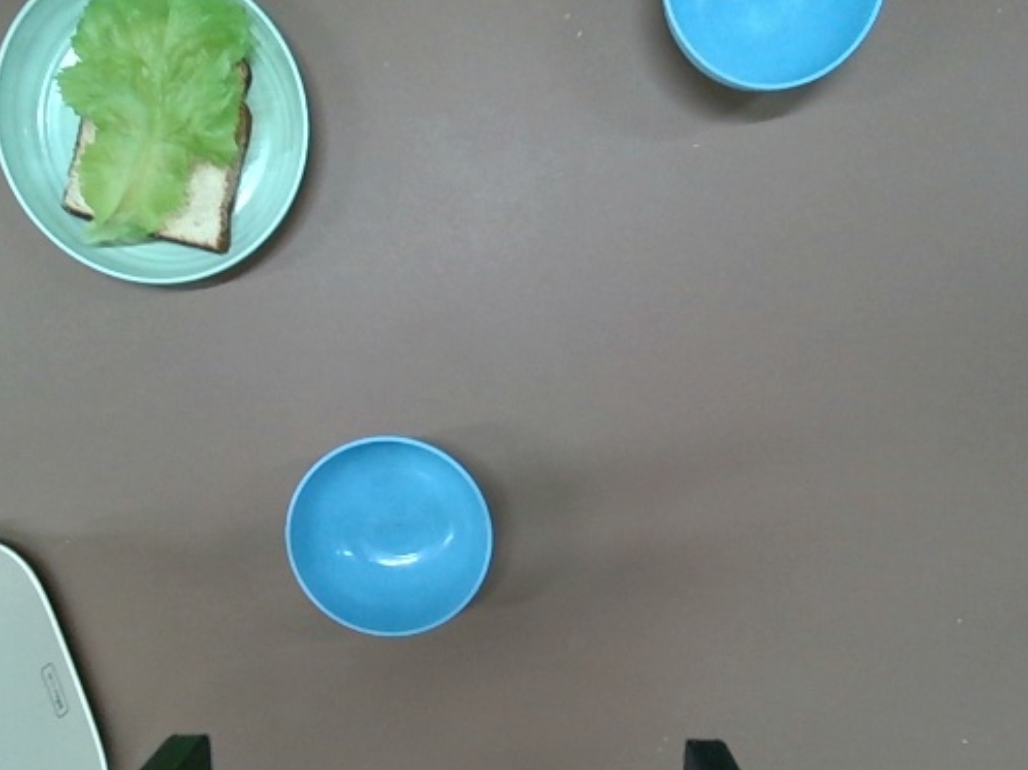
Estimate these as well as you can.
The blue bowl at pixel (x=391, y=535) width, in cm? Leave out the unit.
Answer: 13.6
